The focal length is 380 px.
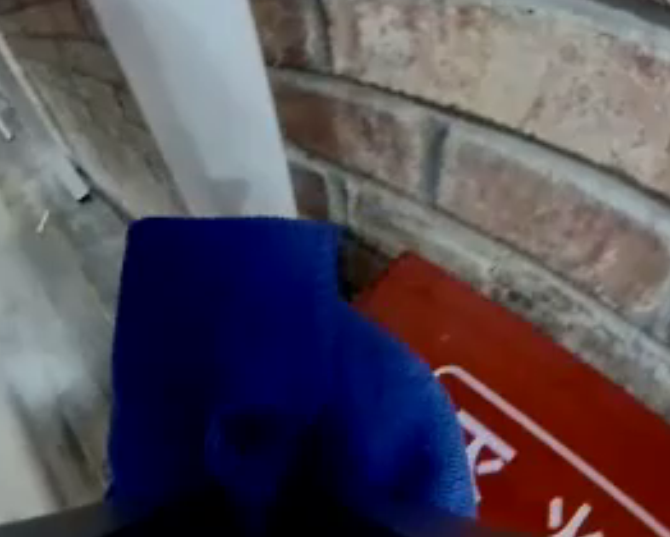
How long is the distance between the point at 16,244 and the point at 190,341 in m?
1.416

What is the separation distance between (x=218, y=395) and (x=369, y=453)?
0.045m

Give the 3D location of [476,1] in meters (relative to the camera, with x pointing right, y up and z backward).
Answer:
(0.053, 0.093, -0.122)

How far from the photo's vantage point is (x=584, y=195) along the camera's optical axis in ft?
0.475

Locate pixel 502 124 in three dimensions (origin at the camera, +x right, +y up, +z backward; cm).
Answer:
(6.8, 5.7, -15.0)

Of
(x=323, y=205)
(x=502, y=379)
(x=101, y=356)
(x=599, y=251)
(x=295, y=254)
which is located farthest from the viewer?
(x=101, y=356)

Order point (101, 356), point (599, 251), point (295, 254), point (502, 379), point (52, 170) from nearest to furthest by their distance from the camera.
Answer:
point (295, 254)
point (502, 379)
point (599, 251)
point (101, 356)
point (52, 170)

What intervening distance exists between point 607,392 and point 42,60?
0.927 m

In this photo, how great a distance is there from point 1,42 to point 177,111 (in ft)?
3.650

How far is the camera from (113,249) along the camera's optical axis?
98.3 cm

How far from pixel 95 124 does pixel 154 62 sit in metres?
0.599

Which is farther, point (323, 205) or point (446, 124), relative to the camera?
point (323, 205)

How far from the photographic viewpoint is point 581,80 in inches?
4.64

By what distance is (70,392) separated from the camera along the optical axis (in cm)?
72.2

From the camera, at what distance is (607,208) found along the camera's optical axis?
0.141 metres

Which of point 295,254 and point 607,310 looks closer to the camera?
point 295,254

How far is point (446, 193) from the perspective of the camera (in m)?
0.196

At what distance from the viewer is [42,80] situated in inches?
26.95

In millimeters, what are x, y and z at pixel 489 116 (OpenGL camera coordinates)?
(64, 61, -152)

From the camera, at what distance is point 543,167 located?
15.0 cm

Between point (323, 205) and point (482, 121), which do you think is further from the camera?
point (323, 205)

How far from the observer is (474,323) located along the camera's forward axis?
141 millimetres

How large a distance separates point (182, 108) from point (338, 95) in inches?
3.30
